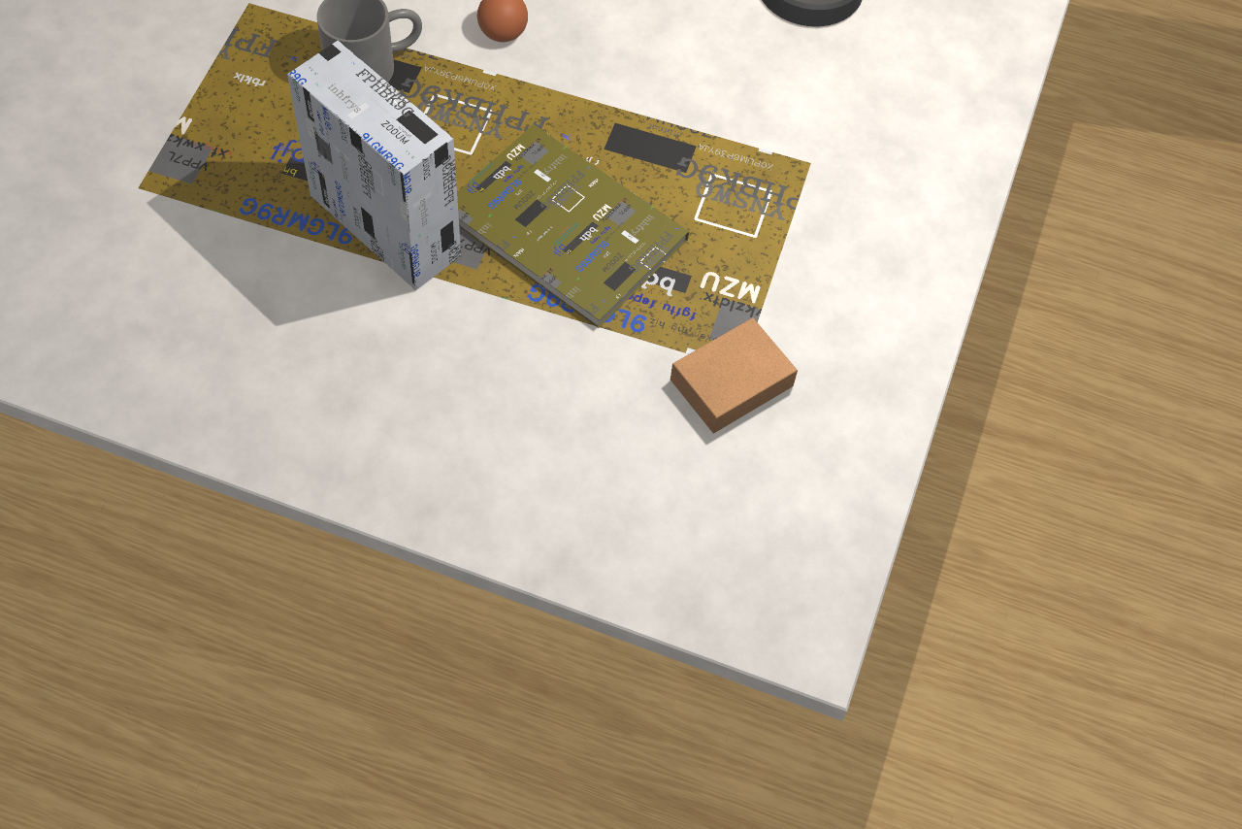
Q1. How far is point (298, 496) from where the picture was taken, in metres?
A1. approx. 1.53 meters

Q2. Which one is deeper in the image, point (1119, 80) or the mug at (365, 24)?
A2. point (1119, 80)

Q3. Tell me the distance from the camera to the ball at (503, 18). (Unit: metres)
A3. approx. 1.77 meters

